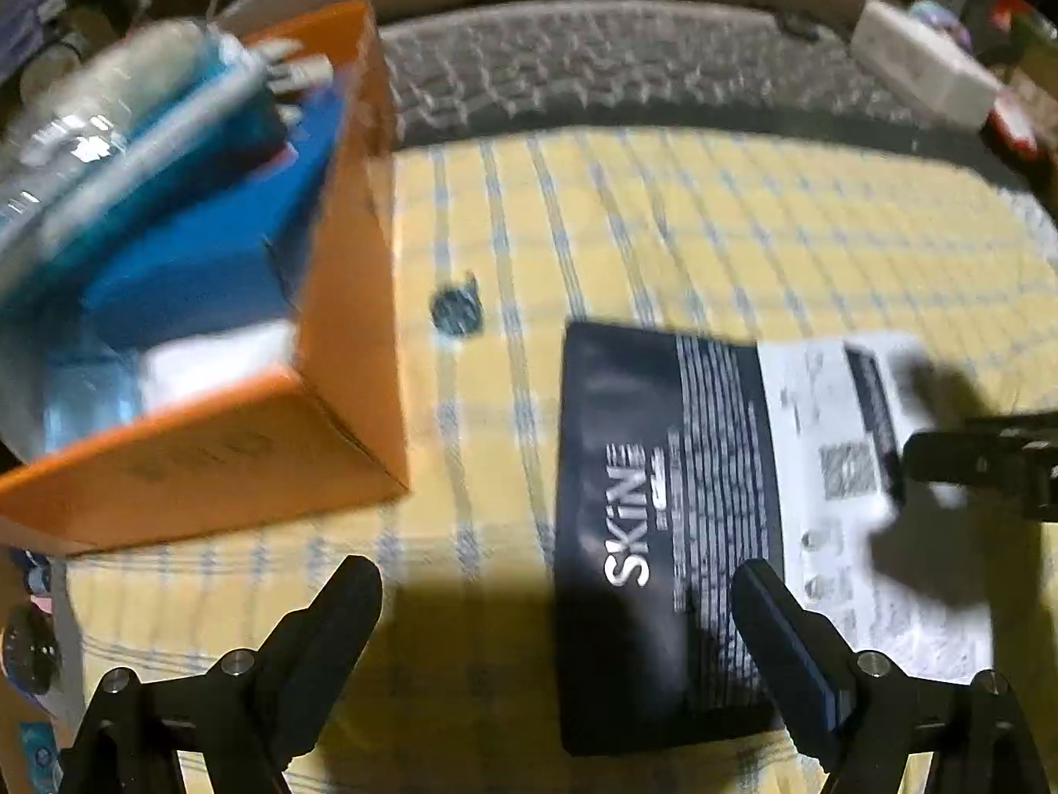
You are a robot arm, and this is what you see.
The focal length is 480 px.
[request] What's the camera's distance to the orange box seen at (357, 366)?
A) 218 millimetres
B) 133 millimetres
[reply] B
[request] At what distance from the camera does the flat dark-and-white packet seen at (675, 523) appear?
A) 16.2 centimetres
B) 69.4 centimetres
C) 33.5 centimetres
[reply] A
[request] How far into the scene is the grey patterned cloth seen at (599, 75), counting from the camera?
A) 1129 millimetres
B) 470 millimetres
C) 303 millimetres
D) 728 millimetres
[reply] C
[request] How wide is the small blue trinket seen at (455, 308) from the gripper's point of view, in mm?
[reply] 22 millimetres
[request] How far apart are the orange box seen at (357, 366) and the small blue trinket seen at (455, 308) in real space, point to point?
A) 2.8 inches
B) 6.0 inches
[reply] A
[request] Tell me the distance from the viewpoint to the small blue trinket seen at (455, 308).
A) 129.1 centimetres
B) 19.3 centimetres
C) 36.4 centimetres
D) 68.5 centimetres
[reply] B
